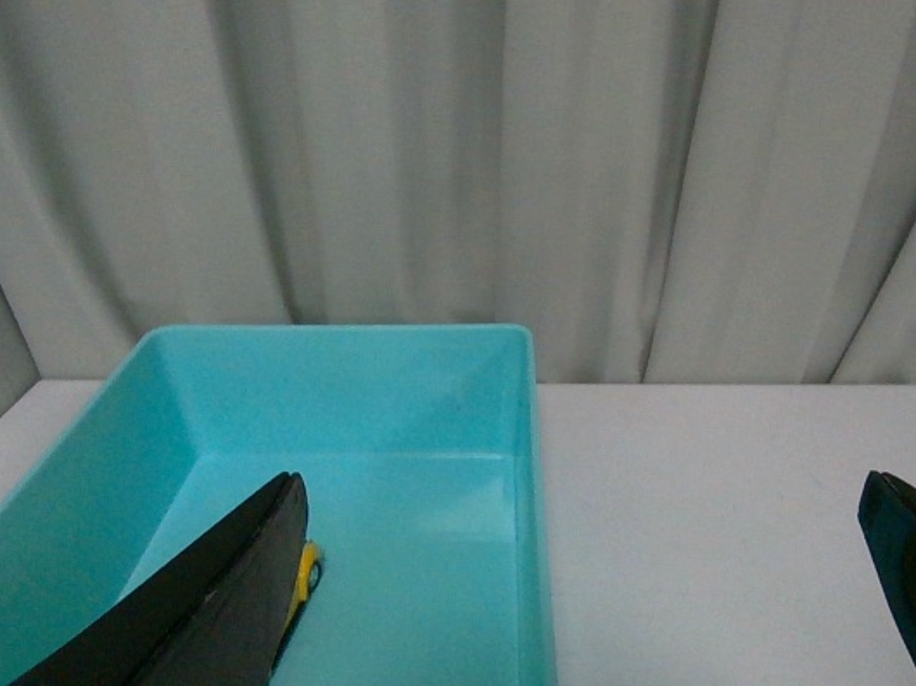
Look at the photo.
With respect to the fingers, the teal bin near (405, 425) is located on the left.
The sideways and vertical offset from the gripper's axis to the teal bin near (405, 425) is 79 mm to the left and 215 mm down.
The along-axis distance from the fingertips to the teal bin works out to 291 mm.
